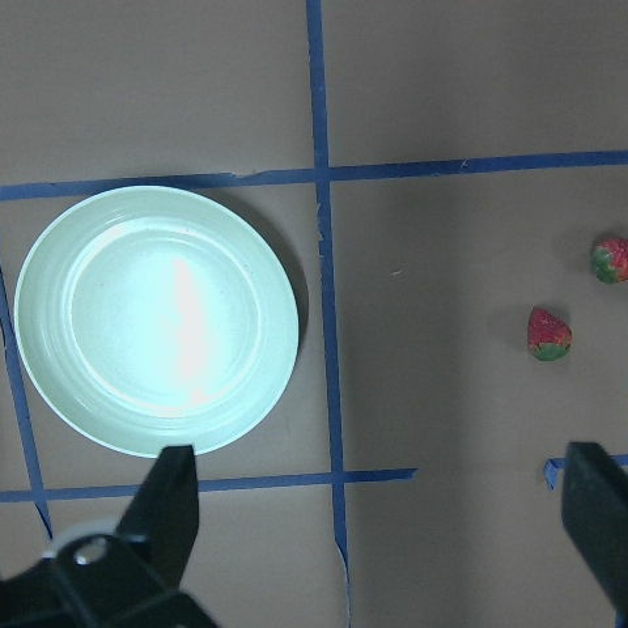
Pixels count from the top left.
1. Toward which side edge of the image should the plate @ (157, 314) be moved to line up with the gripper?
right
2. Is the strawberry @ (550, 334) horizontally offset to the right of the gripper? Yes or no?
Yes
